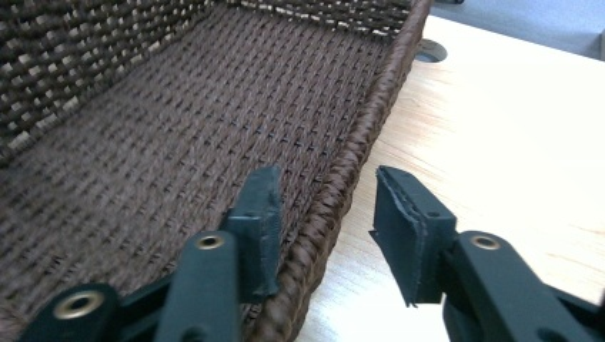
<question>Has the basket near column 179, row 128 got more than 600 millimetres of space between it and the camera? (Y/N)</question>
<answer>N</answer>
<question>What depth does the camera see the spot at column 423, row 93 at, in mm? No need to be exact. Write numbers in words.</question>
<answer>three hundred ten millimetres</answer>
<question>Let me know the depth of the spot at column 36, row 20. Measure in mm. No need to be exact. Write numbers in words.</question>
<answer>two hundred twenty-five millimetres</answer>
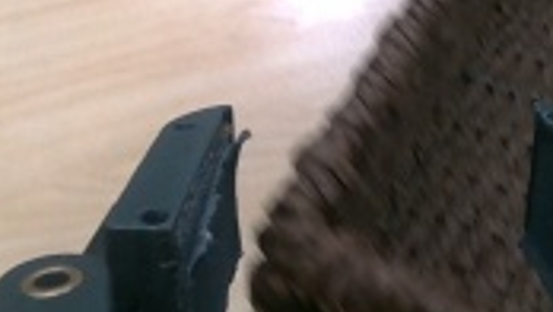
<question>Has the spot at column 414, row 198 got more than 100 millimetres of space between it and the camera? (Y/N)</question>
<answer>Y</answer>
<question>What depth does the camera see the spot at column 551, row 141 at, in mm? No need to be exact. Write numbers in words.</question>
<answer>ninety-four millimetres</answer>
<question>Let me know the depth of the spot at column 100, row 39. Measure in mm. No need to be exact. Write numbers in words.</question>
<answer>three hundred three millimetres</answer>
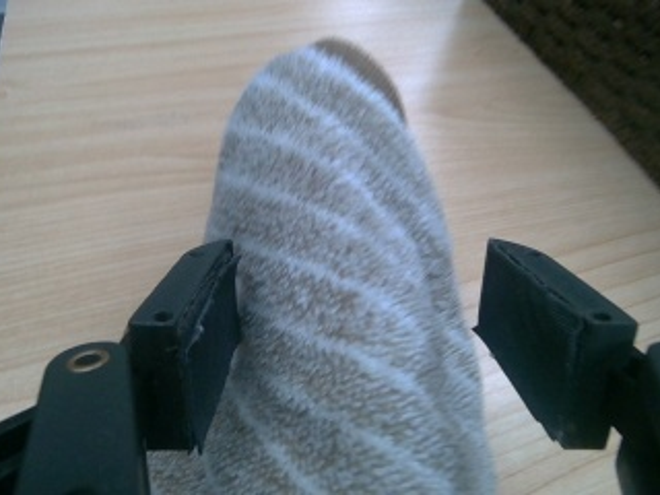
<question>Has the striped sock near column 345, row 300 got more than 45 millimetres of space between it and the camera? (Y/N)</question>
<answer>Y</answer>
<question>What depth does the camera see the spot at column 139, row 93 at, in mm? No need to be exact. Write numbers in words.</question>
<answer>two hundred thirty-nine millimetres</answer>
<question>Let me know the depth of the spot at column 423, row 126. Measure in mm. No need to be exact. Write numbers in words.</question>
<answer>two hundred forty-five millimetres</answer>
